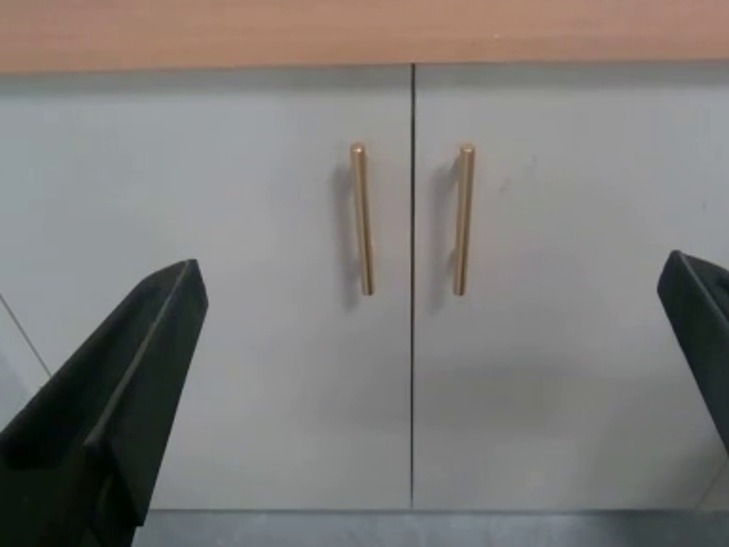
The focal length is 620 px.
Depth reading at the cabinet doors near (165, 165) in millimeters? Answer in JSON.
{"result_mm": 460}
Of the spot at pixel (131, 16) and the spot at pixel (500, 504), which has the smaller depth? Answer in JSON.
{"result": "spot at pixel (131, 16)"}
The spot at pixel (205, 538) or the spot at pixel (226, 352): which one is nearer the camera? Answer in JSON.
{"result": "spot at pixel (226, 352)"}
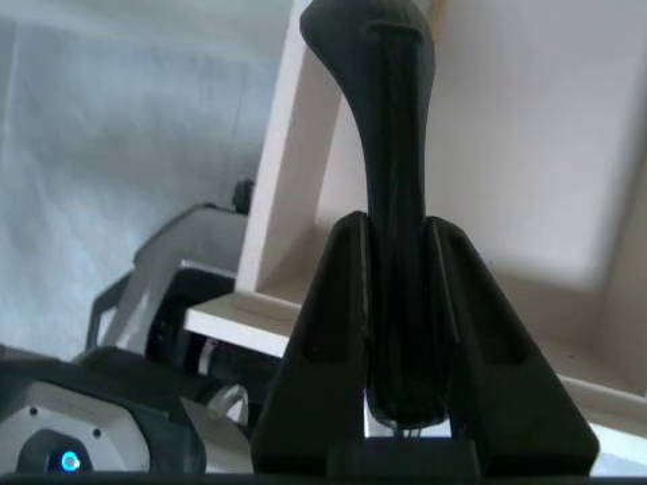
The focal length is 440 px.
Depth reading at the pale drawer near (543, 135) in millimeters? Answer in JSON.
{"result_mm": 411}
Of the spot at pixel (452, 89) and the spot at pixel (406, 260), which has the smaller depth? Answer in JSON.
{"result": "spot at pixel (406, 260)"}
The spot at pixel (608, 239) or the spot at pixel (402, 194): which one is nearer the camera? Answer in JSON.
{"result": "spot at pixel (402, 194)"}
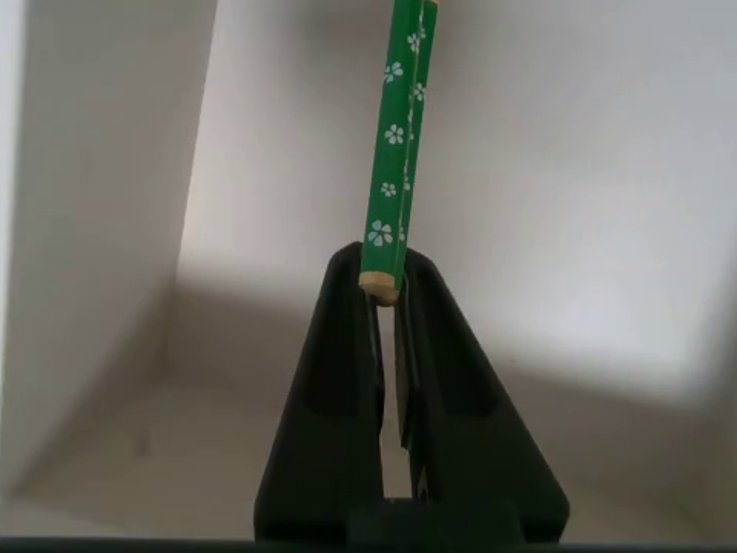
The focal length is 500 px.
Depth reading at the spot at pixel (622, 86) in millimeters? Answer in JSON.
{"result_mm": 241}
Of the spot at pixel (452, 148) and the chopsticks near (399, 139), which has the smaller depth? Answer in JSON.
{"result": "chopsticks near (399, 139)"}
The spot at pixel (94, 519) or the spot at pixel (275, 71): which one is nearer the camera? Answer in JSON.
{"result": "spot at pixel (94, 519)"}
